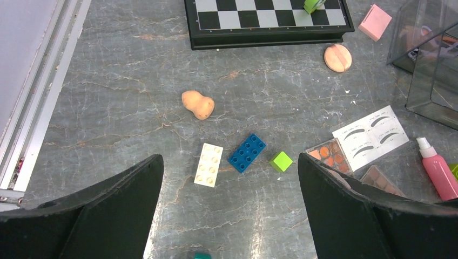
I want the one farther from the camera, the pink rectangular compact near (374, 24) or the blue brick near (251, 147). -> the pink rectangular compact
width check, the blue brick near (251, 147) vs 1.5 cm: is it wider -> yes
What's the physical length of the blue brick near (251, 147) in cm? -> approx. 6.4 cm
